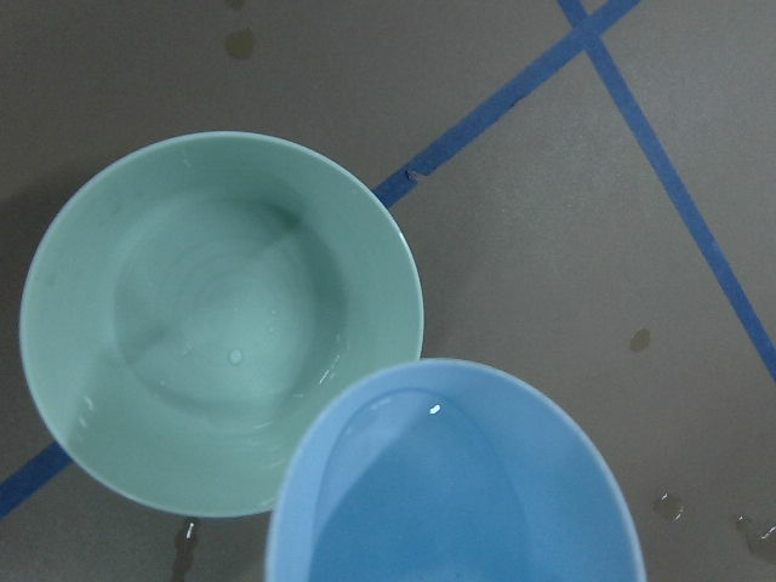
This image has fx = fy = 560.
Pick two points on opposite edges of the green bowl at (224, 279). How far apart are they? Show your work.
Actual span ≈ 11.6 cm
Edges: (71, 456), (346, 172)
Span in pixels = √((346 - 71)² + (456 - 172)²) = 395 px
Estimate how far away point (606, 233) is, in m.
0.261
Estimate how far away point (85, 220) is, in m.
0.163
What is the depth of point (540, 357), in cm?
25.7
